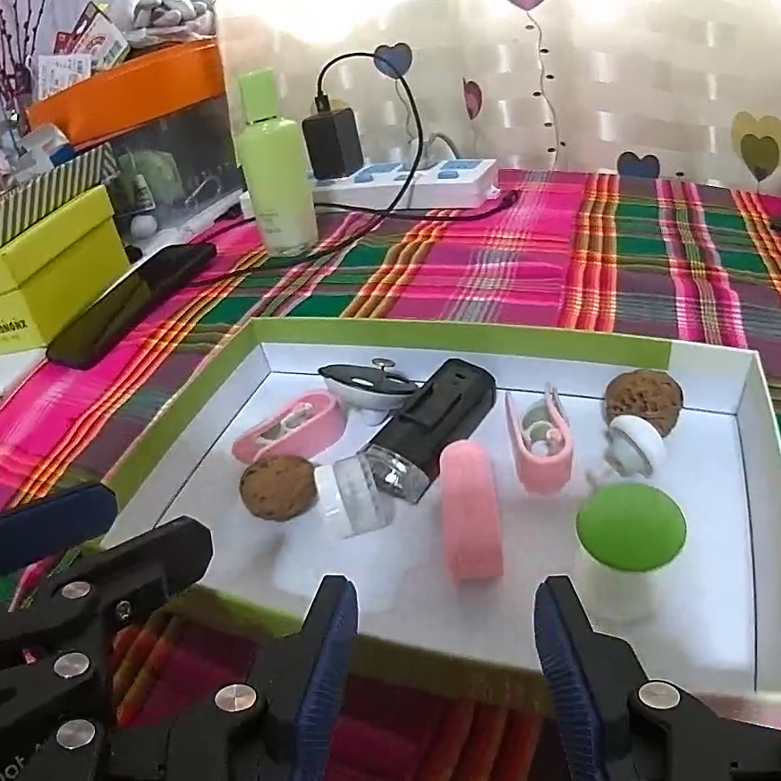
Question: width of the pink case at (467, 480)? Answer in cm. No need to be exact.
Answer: 2 cm.

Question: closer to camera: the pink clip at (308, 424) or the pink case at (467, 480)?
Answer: The pink case.

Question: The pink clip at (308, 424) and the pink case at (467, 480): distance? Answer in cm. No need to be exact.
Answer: 8 cm.

